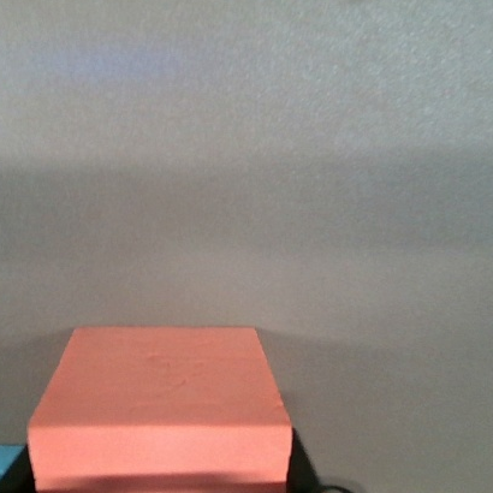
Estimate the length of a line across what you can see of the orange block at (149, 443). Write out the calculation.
Actual size ≈ 6.1 cm
Edges: (29, 443), (290, 443)
Size in the image = 290 - 29 = 261 px
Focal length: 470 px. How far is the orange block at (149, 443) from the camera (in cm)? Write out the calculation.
Distance from the camera = focal length × actual size / size in the image = 470 × 6.1 / 261 = 11.0 cm
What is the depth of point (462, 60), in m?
0.142
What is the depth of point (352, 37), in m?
0.140
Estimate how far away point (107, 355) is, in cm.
14.2
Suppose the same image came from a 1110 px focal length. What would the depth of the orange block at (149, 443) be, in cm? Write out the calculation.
Distance from the camera = focal length × actual size / size in the image = 1110 × 6.1 / 261 = 25.9 cm
